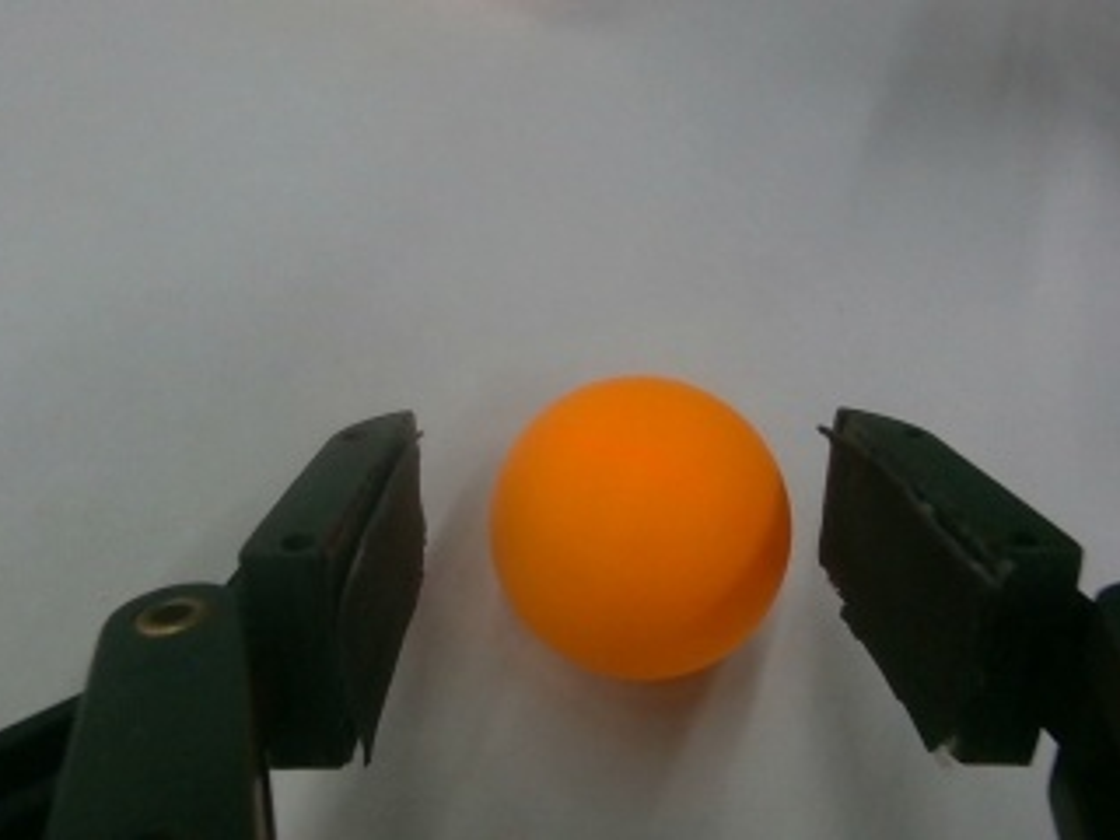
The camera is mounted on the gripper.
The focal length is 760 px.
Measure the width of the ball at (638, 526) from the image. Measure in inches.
1.5 inches
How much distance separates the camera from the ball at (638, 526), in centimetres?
8.9 centimetres
